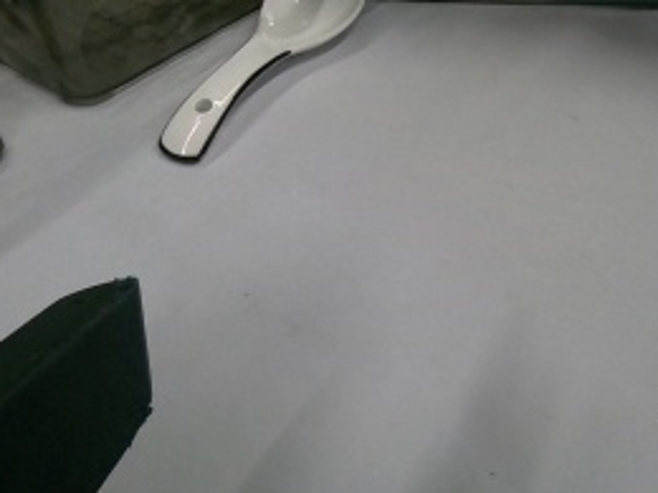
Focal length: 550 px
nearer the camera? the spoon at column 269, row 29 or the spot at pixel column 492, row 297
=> The spot at pixel column 492, row 297
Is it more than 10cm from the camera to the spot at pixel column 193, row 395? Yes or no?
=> Yes
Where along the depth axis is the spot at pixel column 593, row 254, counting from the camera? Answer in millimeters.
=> 182mm
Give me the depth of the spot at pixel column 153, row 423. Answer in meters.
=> 0.133m
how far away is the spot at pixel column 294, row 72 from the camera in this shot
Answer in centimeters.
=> 23.7cm
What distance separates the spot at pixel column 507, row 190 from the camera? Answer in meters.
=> 0.199m
